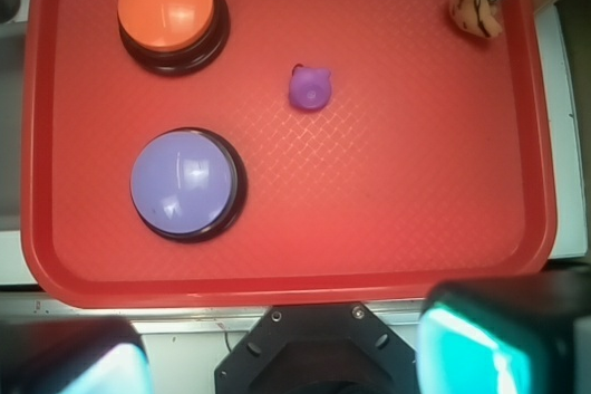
How far from the camera would you say the orange domed button is?
1) 367 millimeters 2) 256 millimeters
2)
width of the small purple toy?
1) 20 millimeters 2) 31 millimeters 3) 49 millimeters 4) 12 millimeters
2)
Measure how far the small purple toy at column 310, row 87 and the orange domed button at column 166, row 6 are from each other.
1) 118 millimeters 2) 440 millimeters 3) 228 millimeters 4) 847 millimeters
1)
So how far away from us is the small purple toy in this picture?
1) 265 millimeters 2) 574 millimeters 3) 1244 millimeters
1)
